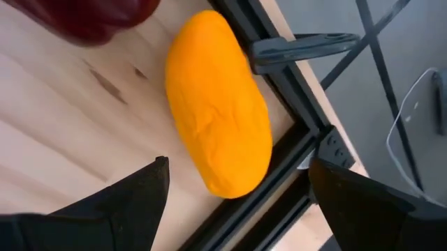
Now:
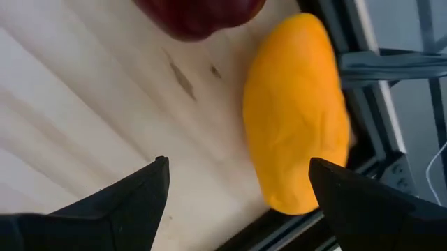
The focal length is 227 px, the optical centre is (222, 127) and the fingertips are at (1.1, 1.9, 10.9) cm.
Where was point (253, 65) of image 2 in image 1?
[169, 63]
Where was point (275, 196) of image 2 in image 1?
[213, 184]
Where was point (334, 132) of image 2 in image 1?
[249, 116]
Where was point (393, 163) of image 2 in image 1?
[326, 136]
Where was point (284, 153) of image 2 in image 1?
[207, 140]
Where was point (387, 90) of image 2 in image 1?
[306, 71]
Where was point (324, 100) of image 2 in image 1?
[233, 86]
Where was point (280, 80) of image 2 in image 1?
[190, 73]
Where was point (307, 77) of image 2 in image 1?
[214, 67]
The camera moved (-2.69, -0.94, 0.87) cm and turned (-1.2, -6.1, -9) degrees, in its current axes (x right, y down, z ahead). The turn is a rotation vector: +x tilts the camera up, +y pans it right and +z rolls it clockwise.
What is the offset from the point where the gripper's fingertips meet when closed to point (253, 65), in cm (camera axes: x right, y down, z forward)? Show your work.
Match in image 1: (169, 63)
Lens distortion: small
With the camera's turn undone = (169, 63) rotated by (1.2, 6.1, 9) degrees = (204, 53)
Shift in x = 204 − 253 = -49 px
Pixels from centre = 204 − 222 = -18 px
Depth = (focal length × move right − pixels from centre × move ahead) / shift = (227 × (-2.69) − (-18) × 0.87) / (-49) = (-610.63 − (-15.66)) / (-49) = -594.97 / (-49) = 12.1 cm
Right of the camera = (x − centre x) × depth / focal length = (253 − 222) × 12.1 / 227 = 1.7 cm
Down from the camera = (y − centre y) × depth / focal length = (65 − 127) × 12.1 / 227 = -3.3 cm
Offset = (right, down, depth) − fingertips = (1.7, -3.3, 12.1) − (1.1, 1.9, 10.9) = (0.6, -5.2, 1.2) cm
Between the fingers? no
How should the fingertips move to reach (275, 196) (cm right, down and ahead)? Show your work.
Match in image 1: (213, 184)
Lens distortion: small
With the camera's turn undone = (213, 184) rotated by (1.2, 6.1, 9) degrees = (229, 179)
Shift in x = 229 − 275 = -46 px
Pixels from centre = 229 − 222 = 7 px
Depth = (focal length × move right − pixels from centre × move ahead) / shift = (227 × (-2.69) − 7 × 0.87) / (-46) = (-610.63 − 6.09) / (-46) = -616.72 / (-46) = 13.4 cm
Right of the camera = (x − centre x) × depth / focal length = (275 − 222) × 13.4 / 227 = 3.1 cm
Down from the camera = (y − centre y) × depth / focal length = (196 − 127) × 13.4 / 227 = 4.1 cm
Offset = (right, down, depth) − fingertips = (3.1, 4.1, 13.4) − (1.1, 1.9, 10.9) = (2.0, 2.2, 2.5) cm
Between the fingers? no
